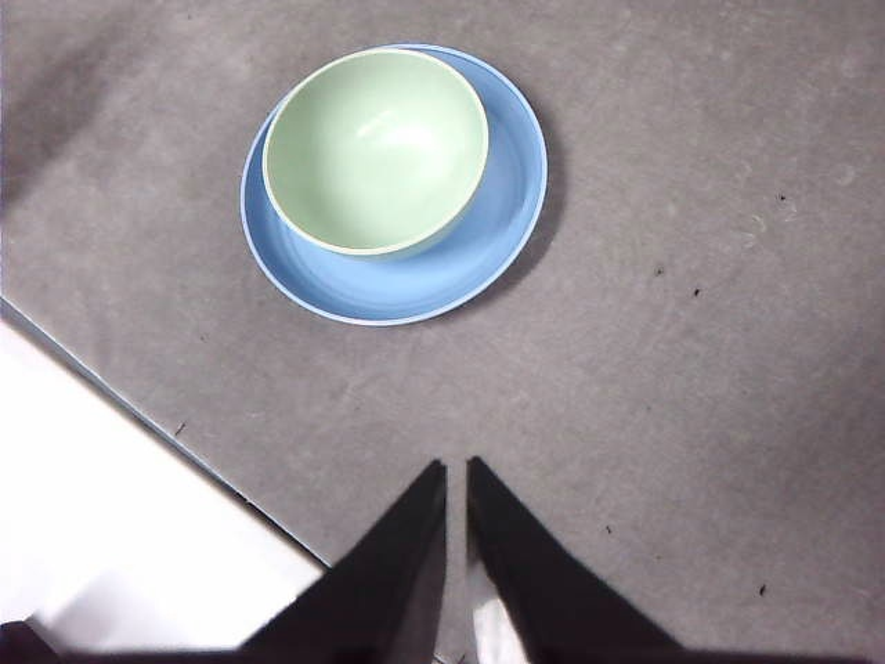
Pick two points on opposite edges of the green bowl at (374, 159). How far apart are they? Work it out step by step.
Physical span ≈ 13.7 cm
Edge pixels: (264, 152), (486, 152)
Span in pixels = 486 - 264 = 222 px
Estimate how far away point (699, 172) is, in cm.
41.3
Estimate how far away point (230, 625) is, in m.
0.375
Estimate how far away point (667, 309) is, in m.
0.389
